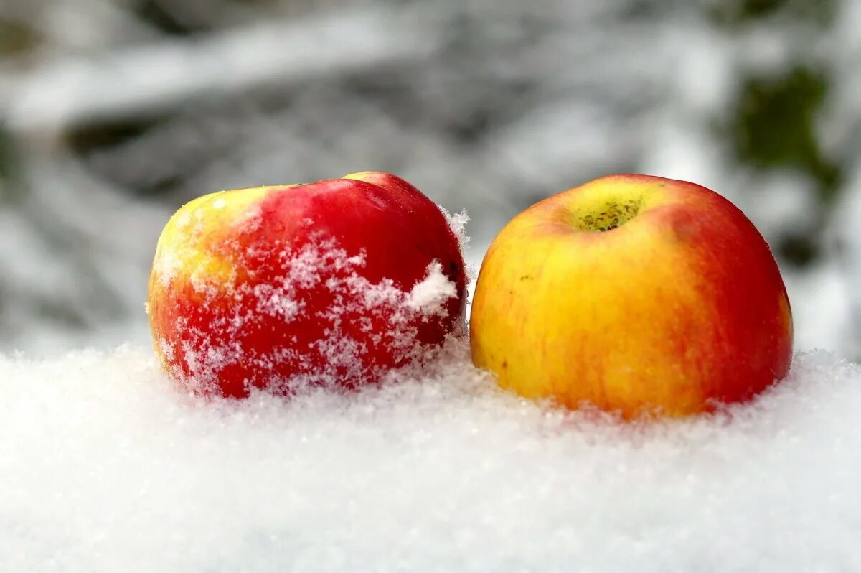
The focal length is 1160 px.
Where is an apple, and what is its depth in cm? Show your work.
Position in the image: (633, 301)
Edge pixels: (475, 294), (788, 306)
Size in the image = √((788 - 475)² + (306 - 294)²) = 313 px
Real size ≈ 7.5 cm
Depth = focal length × real size / size in the image = 1160 × 7.5 / 313 = 27.8 cm
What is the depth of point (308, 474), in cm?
26.4
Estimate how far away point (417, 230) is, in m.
0.31
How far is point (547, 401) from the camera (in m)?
0.28
